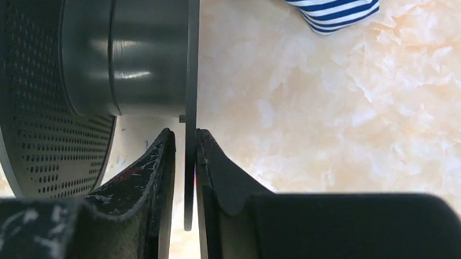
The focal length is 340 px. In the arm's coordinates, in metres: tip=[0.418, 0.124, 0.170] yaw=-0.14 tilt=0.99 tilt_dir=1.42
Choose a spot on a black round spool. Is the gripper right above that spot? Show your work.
Black round spool: at (90, 32)
Going straight down, the gripper lands at: (184, 131)
Error right in the image: about -0.044 m
Error up in the image: about 0.045 m
Image right, in the arm's axes = (cos(yaw), sin(yaw)) = (cos(-0.14), sin(-0.14)) = (0.990, -0.140)
Image up, in the arm's axes = (-sin(yaw), cos(yaw)) = (0.140, 0.990)
Move = error right * image right + error up * image up = -0.044 * (0.990, -0.140) + 0.045 * (0.140, 0.990) = (-0.037, 0.051) m
Goal = tip + move = (0.418, 0.124) + (-0.037, 0.051) = (0.381, 0.175) m
Length of the move = sqrt((-0.037)^2 + 0.051^2) = 0.063 m
Lined up (within 0.02 m)? 0.063 >= 0.02, so no
